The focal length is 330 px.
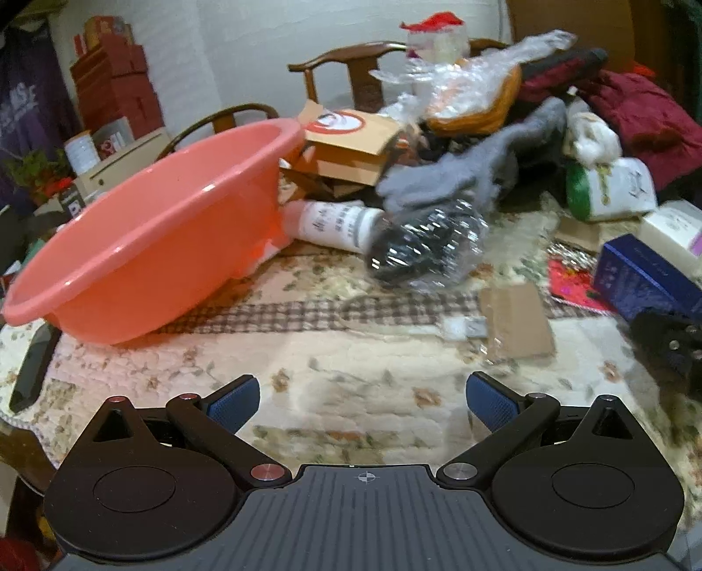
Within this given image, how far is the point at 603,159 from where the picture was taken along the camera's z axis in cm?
21.0

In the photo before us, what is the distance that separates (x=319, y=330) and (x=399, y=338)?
5.5 centimetres

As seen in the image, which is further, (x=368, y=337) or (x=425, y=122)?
(x=425, y=122)

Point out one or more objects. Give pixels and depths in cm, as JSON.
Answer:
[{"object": "white bottle", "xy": [338, 224], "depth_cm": 25.6}, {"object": "grey glove", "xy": [456, 171], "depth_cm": 23.6}, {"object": "salmon-pink plastic basin", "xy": [145, 237], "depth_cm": 14.7}]

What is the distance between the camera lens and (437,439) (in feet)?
0.491

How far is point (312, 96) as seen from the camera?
994 mm

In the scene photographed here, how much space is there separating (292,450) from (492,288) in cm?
16.3

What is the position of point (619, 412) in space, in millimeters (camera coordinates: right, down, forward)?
(76, 34, 72)

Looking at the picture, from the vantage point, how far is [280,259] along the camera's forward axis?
0.962 ft

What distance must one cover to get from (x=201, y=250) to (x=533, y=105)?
1.122 feet

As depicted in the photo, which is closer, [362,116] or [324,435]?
[324,435]

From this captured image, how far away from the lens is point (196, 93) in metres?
1.242

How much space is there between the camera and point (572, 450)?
59 mm

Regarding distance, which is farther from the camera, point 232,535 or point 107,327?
point 107,327

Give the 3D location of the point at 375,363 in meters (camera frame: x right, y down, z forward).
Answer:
(0.007, 0.038, 0.192)

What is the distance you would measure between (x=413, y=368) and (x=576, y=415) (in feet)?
0.362

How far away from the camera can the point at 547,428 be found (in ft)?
0.257

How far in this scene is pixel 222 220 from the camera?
0.209m
